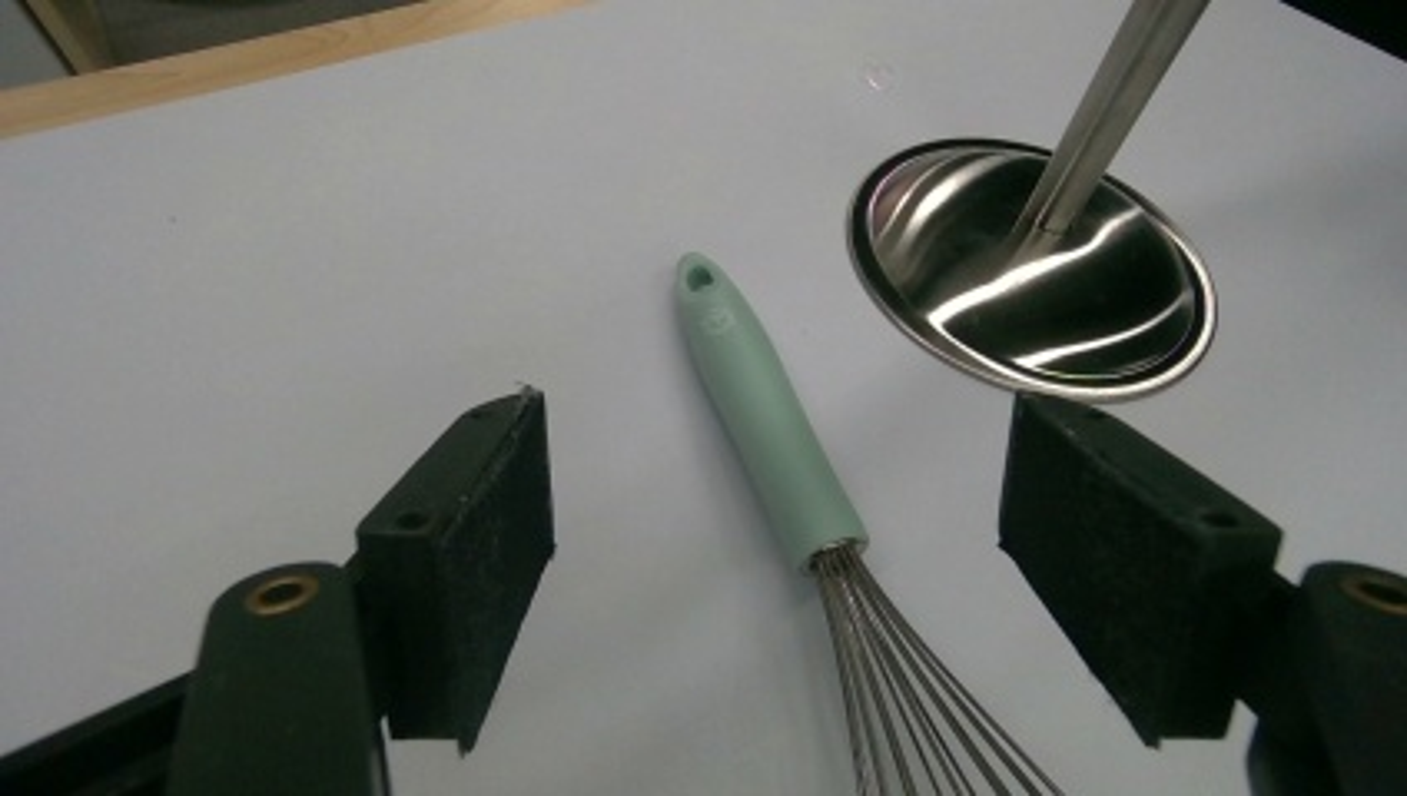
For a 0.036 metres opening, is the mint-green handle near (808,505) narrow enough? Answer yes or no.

yes

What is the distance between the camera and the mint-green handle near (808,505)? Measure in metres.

Roughly 0.192 metres from the viewpoint.

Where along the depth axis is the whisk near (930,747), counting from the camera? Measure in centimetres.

It's roughly 18.2 centimetres from the lens.

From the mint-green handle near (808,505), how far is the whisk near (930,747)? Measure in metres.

0.068 metres

